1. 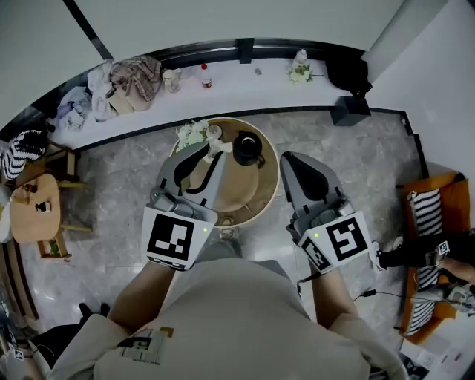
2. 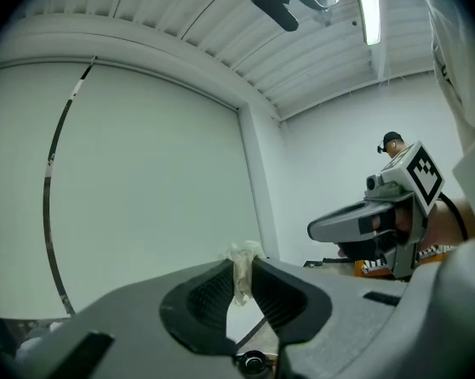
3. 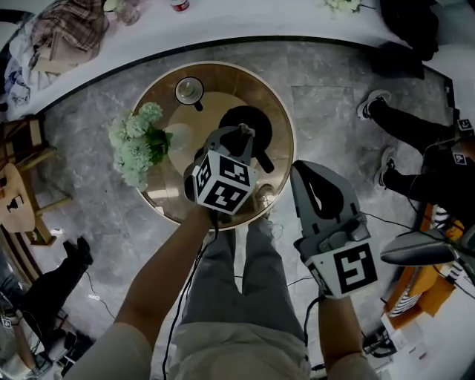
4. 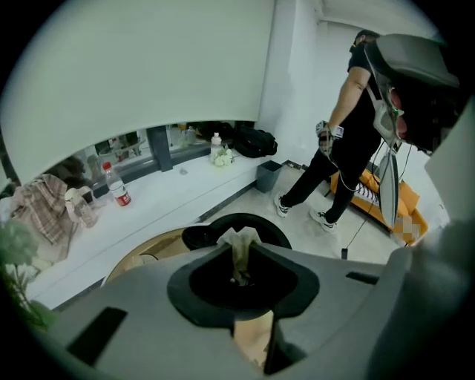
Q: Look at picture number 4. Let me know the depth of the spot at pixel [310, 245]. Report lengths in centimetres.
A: 78 cm
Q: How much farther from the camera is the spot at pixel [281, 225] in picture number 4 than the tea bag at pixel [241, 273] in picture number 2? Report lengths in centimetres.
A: 84 cm
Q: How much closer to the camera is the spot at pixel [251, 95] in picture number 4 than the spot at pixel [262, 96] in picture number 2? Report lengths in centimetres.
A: 114 cm
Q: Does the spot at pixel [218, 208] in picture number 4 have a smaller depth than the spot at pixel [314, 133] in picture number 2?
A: yes
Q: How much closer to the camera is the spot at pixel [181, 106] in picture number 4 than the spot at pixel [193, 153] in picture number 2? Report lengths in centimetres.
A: 64 cm
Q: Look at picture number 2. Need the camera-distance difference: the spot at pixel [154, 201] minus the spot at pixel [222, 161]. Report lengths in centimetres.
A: -58 cm
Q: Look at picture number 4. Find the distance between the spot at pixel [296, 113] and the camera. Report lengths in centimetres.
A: 121 cm
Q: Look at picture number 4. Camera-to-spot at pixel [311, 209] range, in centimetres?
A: 110 cm
